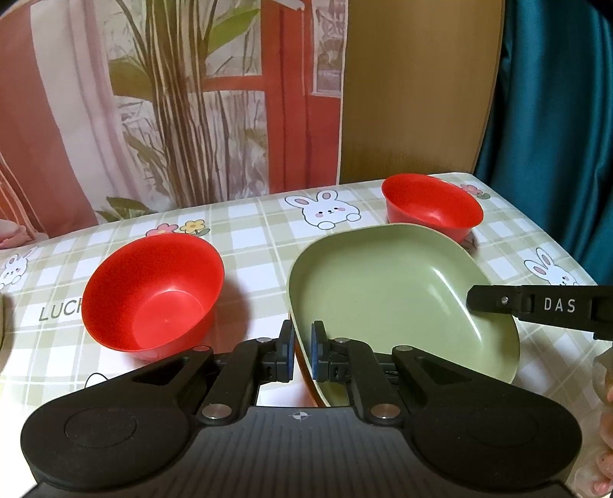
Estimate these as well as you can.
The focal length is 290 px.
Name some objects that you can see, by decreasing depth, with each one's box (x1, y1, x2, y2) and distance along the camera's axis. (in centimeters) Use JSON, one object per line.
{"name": "red bowl", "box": [382, 174, 484, 242], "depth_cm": 32.7}
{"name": "red bowl", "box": [82, 233, 225, 360], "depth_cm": 23.4}

